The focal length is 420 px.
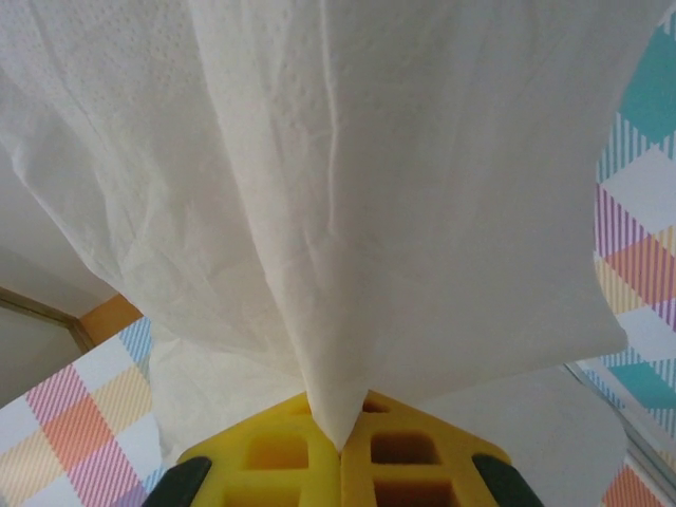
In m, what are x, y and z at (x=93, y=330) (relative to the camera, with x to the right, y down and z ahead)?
(-1.467, 0.460, 2.522)

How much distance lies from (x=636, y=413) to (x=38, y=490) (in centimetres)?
100.8

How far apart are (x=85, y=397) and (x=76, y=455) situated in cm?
8.9

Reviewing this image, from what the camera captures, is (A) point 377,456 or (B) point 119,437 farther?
(B) point 119,437

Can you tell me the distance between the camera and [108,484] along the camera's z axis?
2.151ft

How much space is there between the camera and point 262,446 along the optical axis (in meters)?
0.071

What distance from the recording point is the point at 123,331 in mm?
739

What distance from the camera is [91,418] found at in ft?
2.252

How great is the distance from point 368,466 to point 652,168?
568mm

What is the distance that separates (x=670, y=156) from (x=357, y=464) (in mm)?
555

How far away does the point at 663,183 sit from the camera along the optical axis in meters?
0.474

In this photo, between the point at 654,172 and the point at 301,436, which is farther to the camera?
the point at 654,172

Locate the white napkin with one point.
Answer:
(349,190)

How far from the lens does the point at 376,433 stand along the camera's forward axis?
0.231ft

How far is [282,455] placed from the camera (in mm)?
73

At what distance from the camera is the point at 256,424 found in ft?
0.241

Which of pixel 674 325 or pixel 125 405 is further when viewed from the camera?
pixel 125 405

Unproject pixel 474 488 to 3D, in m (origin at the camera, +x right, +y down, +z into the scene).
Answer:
(0.019, 0.031, 0.055)
